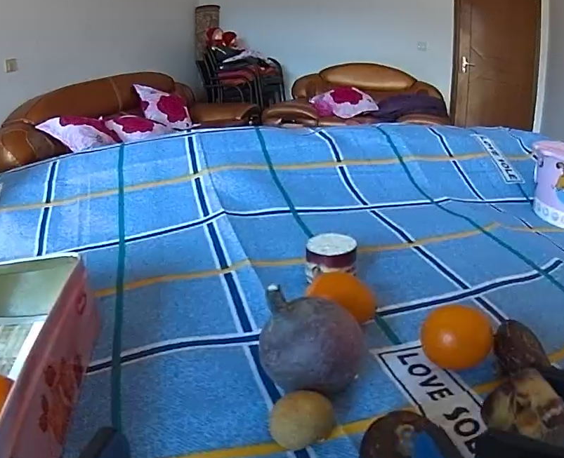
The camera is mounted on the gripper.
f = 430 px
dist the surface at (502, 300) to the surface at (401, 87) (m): 3.756
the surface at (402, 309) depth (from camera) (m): 0.261
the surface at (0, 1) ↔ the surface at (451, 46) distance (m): 3.809
